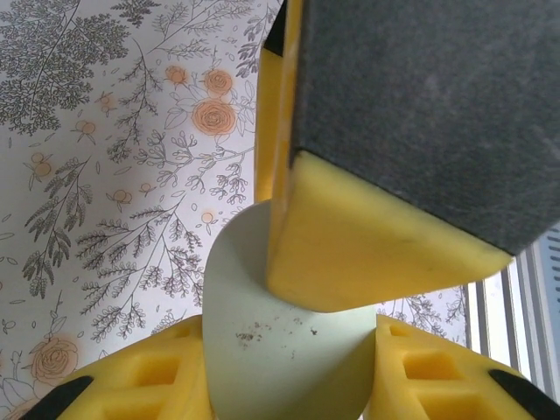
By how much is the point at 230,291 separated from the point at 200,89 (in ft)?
0.935

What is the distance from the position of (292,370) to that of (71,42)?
35.3 centimetres

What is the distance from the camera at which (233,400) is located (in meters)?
0.073

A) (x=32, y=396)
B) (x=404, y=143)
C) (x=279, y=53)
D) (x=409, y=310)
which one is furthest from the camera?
(x=409, y=310)

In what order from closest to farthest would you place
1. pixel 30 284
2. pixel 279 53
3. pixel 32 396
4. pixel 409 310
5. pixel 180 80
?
pixel 279 53 < pixel 32 396 < pixel 30 284 < pixel 409 310 < pixel 180 80

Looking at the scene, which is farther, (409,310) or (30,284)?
(409,310)

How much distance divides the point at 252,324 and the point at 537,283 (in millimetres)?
369

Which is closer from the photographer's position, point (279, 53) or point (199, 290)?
point (279, 53)

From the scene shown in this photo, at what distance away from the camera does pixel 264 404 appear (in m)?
0.073

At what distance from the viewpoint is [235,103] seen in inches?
12.68

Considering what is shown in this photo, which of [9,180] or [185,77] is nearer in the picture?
[9,180]

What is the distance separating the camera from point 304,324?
74mm

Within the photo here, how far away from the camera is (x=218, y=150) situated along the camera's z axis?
0.301m

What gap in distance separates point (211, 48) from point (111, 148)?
0.143 metres

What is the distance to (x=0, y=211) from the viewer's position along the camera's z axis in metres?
0.243

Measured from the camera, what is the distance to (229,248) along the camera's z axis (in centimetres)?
7.6

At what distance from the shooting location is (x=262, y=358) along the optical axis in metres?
0.073

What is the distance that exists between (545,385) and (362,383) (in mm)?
326

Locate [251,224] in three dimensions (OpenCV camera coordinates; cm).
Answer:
(-0.7, 0.3, 7.8)

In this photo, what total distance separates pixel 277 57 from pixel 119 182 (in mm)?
208

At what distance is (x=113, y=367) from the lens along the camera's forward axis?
0.066 m

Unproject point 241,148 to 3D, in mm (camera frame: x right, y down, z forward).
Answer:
(-37, -56, 307)

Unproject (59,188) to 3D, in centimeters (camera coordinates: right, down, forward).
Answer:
(-17.1, -1.7, 25.8)
